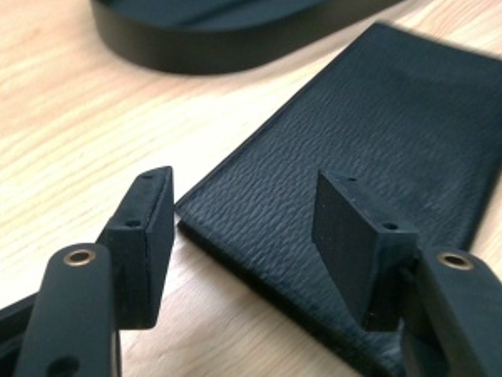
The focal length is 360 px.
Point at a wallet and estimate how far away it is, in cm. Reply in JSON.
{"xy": [404, 118], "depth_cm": 18.1}
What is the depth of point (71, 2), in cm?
27.6
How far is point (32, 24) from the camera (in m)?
0.256
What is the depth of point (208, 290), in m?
0.136
